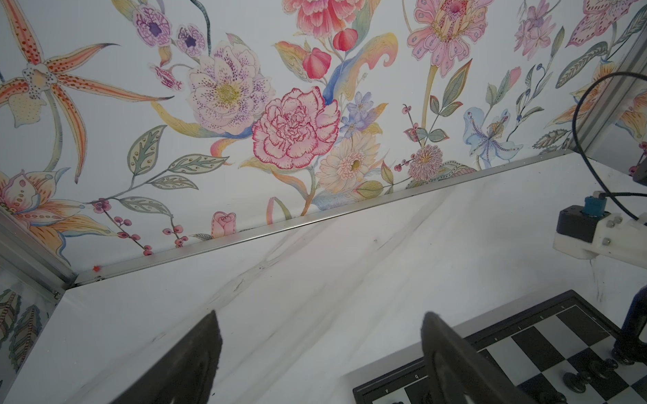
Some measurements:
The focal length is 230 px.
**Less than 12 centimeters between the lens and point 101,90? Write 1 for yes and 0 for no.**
0

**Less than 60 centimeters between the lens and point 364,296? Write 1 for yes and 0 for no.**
1

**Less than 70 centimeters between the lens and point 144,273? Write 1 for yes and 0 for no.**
1

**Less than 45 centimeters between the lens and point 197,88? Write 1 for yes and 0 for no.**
1

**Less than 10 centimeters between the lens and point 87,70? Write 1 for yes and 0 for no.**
0

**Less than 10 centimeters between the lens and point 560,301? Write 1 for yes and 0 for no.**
0

